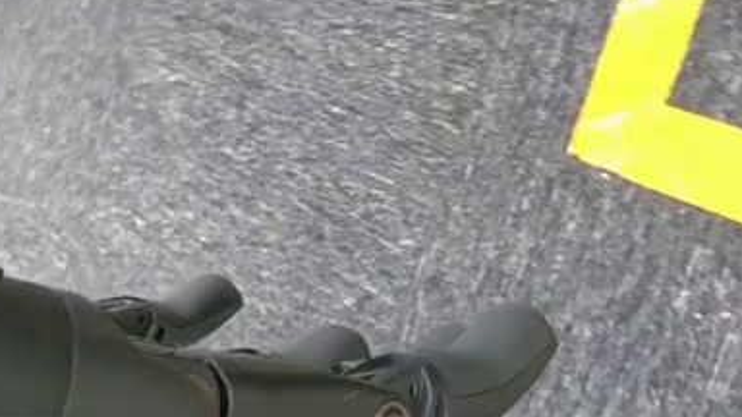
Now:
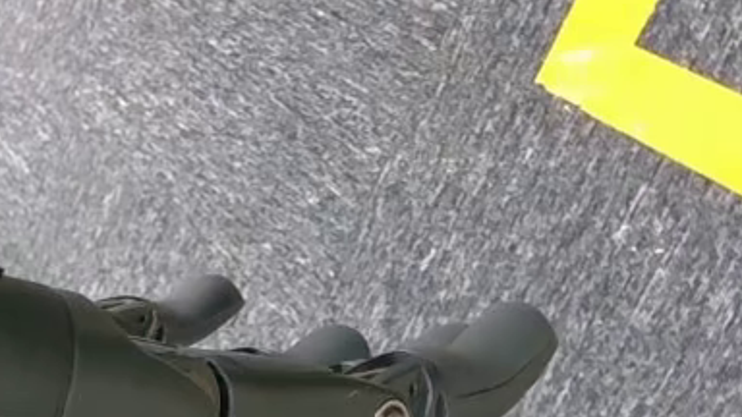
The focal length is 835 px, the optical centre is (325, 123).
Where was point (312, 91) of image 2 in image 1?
[335, 189]
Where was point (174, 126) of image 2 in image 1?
[195, 240]
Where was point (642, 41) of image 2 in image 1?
[673, 100]
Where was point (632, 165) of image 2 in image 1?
[683, 227]
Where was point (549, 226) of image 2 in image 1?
[604, 301]
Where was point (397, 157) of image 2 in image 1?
[432, 247]
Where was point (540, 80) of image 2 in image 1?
[572, 150]
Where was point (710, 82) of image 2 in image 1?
out of view
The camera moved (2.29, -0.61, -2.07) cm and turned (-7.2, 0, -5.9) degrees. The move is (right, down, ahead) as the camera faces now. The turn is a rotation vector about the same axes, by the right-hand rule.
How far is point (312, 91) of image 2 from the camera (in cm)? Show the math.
In image 1: (335, 189)
Lens distortion: small
Without the rotation = (335, 189) rotated by (7.2, 0, 5.9) degrees = (334, 85)
Parallax in x = 334 - 312 = 22 px
Pixels from centre = 334 - 325 = 9 px
Depth = (focal length × move right - pixels from centre × move ahead) / parallax = (835 × 2.29 - 9 × (-2.07)) / 22 = (1912.15 - (-18.63)) / 22 = 1930.78 / 22 = 87.8 cm
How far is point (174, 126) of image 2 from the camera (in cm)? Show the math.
In image 1: (195, 240)
Lens distortion: small
Without the rotation = (195, 240) rotated by (7.2, 0, 5.9) degrees = (190, 121)
Parallax in x = 190 - 174 = 16 px
Pixels from centre = 190 - 325 = -135 px
Depth = (focal length × move right - pixels from centre × move ahead) / parallax = (835 × 2.29 - (-135) × (-2.07)) / 16 = (1912.15 - 279.45) / 16 = 1632.7 / 16 = 102.0 cm
